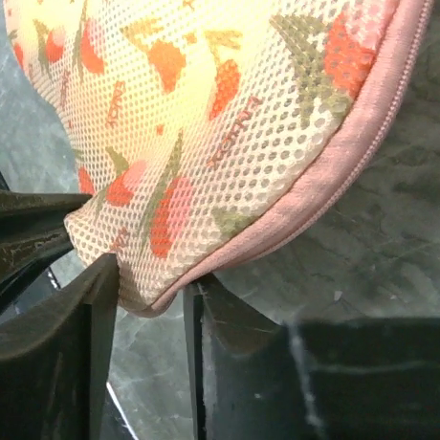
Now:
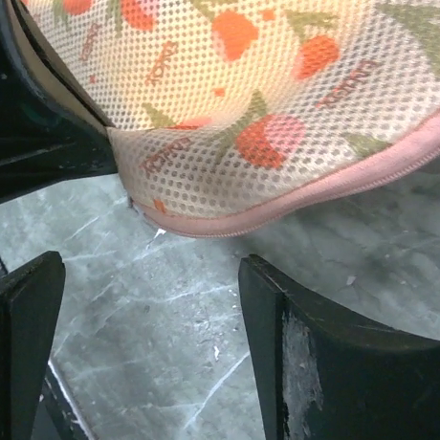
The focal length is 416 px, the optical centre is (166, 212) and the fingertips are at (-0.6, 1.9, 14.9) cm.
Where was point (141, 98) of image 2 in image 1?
[104, 141]
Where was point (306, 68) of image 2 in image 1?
[217, 103]
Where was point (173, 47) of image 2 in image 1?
[121, 86]
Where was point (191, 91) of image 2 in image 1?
[141, 130]
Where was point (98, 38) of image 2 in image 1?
[69, 85]
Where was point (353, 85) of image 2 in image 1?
[237, 133]
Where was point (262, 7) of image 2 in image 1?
[185, 30]
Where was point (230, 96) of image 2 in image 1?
[166, 134]
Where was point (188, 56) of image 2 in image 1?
[134, 94]
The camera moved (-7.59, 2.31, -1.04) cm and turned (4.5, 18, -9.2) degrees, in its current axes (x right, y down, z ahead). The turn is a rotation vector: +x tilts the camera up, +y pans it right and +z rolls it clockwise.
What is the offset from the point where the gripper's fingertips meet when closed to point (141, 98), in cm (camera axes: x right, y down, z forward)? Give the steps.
Match in image 1: (104, 141)
Lens distortion: small
With the camera's turn undone = (104, 141) rotated by (-4.5, -18, 9.2) degrees = (-28, 148)
Disparity in x = -28 − 141 = -169 px
Pixels from centre = -28 − 166 = -194 px
Depth = (focal length × move right − pixels from centre × move ahead) / disparity = (416 × (-7.59) − (-194) × (-1.04)) / (-169) = (-3157.44 − 201.76) / (-169) = -3359.2 / (-169) = 19.9 cm
Right of the camera = (x − centre x) × depth / focal length = (141 − 166) × 19.9 / 416 = -1.2 cm
Down from the camera = (y − centre y) × depth / focal length = (98 − 212) × 19.9 / 416 = -5.5 cm
From the fingertips = (right, down, depth) − fingertips = (-1.2, -5.5, 19.9) − (-0.6, 1.9, 14.9) = (-0.6, -7.4, 5.0) cm
Would the fingertips close on that exact spot? no
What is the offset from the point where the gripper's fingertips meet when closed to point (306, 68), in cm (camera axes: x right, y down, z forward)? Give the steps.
Match in image 1: (217, 103)
Lens distortion: small
With the camera's turn undone = (217, 103) rotated by (-4.5, -18, 9.2) degrees = (100, 136)
Disparity in x = 100 − 306 = -206 px
Pixels from centre = 100 − 166 = -66 px
Depth = (focal length × move right − pixels from centre × move ahead) / disparity = (416 × (-7.59) − (-66) × (-1.04)) / (-206) = (-3157.44 − 68.64) / (-206) = -3226.08 / (-206) = 15.7 cm
Right of the camera = (x − centre x) × depth / focal length = (306 − 166) × 15.7 / 416 = 5.3 cm
Down from the camera = (y − centre y) × depth / focal length = (68 − 212) × 15.7 / 416 = -5.4 cm
From the fingertips = (right, down, depth) − fingertips = (5.3, -5.4, 15.7) − (-0.6, 1.9, 14.9) = (5.9, -7.3, 0.8) cm
Would the fingertips close on that exact spot? no
